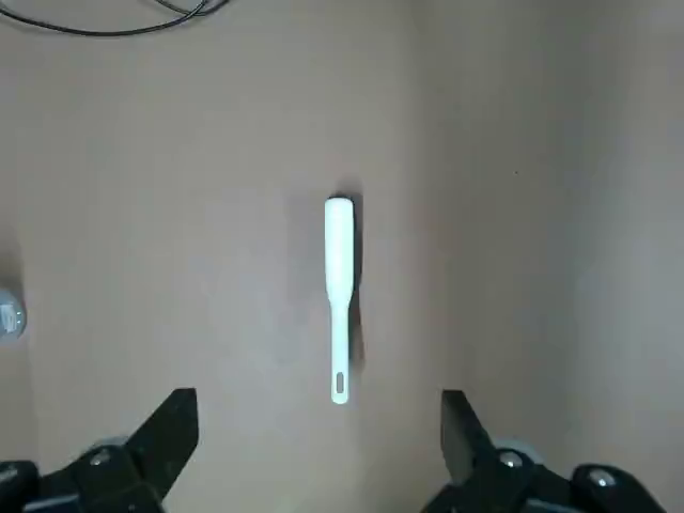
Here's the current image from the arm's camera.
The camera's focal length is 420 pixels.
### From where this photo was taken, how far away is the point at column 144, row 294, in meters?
about 0.634 meters

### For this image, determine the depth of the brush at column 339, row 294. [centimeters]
about 56.5 centimeters

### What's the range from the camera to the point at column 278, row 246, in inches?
about 24.4 inches

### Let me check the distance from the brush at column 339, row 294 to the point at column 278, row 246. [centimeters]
about 12.6 centimeters

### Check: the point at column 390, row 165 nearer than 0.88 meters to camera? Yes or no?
yes

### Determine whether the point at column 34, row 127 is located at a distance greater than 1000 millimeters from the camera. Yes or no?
no

